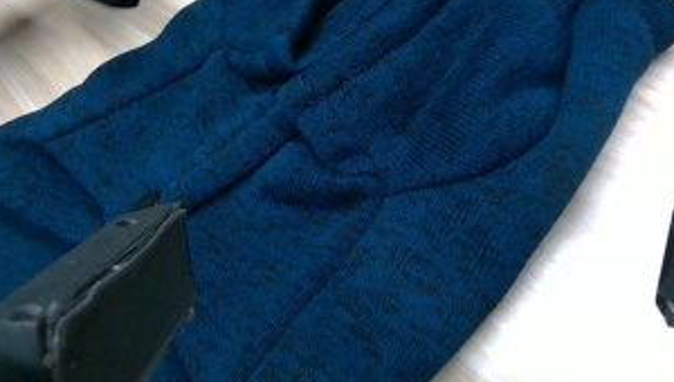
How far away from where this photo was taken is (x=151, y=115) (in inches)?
8.32

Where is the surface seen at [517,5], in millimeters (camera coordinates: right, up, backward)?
(65, 67, -170)

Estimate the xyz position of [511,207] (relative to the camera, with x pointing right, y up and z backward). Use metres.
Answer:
(0.052, -0.005, -0.143)

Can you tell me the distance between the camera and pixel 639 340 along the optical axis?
130mm

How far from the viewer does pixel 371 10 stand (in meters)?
0.188

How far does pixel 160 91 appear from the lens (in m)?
0.217

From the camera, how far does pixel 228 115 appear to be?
19.8 centimetres

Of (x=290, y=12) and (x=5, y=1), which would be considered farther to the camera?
(x=5, y=1)

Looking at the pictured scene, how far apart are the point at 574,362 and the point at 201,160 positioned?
0.144m

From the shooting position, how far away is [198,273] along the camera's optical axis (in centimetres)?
16.8

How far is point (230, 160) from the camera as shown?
7.20 inches

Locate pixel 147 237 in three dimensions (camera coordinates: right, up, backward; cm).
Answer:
(-2.9, -0.7, -7.7)

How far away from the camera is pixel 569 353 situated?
0.134 m

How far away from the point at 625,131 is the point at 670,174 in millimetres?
21

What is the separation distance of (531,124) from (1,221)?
0.209m

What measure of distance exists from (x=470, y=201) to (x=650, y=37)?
9.1 cm

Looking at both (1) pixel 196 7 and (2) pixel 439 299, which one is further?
(1) pixel 196 7

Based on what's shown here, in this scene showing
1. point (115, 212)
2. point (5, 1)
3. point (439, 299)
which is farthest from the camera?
point (5, 1)

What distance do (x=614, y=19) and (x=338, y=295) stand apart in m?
0.134

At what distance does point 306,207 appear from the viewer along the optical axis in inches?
6.67

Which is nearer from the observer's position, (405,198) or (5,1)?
(405,198)

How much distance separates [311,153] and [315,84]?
2.6 centimetres

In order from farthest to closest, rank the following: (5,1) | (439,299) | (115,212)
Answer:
(5,1) → (115,212) → (439,299)
